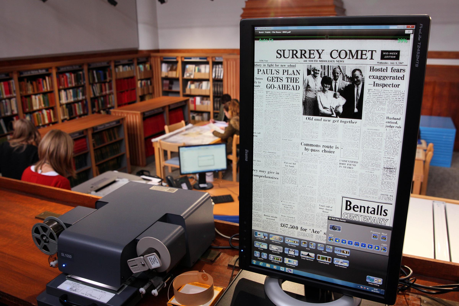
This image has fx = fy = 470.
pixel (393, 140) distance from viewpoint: 99.2 centimetres
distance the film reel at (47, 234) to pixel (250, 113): 68.0 centimetres
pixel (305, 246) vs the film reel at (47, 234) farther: the film reel at (47, 234)
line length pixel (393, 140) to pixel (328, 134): 13.7 centimetres
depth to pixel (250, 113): 108.8 centimetres
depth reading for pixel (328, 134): 103.4 centimetres
